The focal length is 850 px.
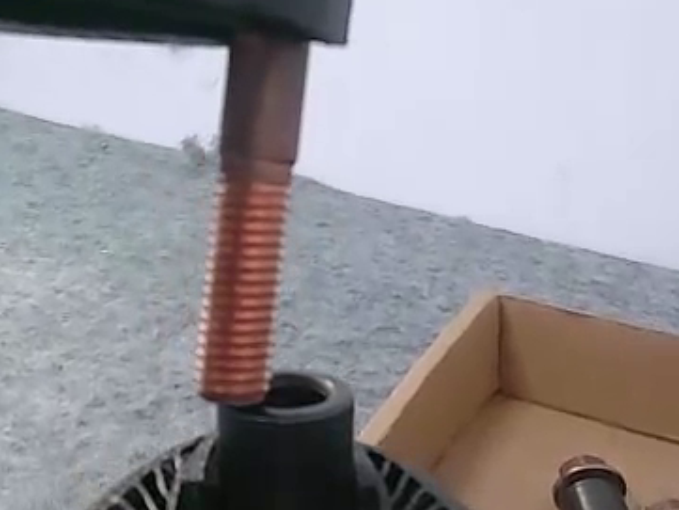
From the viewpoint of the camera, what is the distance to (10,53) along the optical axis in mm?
633

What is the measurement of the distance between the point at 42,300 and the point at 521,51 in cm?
26.3

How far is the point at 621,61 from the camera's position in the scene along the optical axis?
1.353 feet

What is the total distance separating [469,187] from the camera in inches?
18.75

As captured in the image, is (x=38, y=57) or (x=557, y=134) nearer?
(x=557, y=134)

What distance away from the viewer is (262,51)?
10.0cm

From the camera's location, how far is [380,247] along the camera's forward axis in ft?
1.445

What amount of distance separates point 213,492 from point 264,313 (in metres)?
0.028

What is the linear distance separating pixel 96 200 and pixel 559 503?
33.0 cm

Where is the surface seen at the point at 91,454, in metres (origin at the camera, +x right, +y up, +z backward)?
(-0.079, -0.064, -0.270)

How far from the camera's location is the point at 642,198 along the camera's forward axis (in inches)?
16.90

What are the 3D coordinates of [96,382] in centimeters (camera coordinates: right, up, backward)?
(-8.9, -4.7, -30.9)

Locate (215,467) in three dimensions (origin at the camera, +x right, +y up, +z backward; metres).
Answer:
(-0.018, -0.030, -0.119)

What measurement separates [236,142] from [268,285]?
0.71 inches

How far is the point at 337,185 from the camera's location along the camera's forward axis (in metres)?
0.522

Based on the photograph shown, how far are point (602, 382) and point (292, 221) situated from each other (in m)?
0.222

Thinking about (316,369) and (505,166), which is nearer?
(316,369)

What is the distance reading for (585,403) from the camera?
0.969 ft

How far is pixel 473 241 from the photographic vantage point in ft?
1.480

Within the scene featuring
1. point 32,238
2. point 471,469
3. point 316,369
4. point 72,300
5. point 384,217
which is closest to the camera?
point 471,469

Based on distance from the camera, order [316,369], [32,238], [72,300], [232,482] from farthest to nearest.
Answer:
[32,238] > [72,300] > [316,369] > [232,482]

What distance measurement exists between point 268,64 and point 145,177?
0.436 meters

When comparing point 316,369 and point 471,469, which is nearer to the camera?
point 471,469
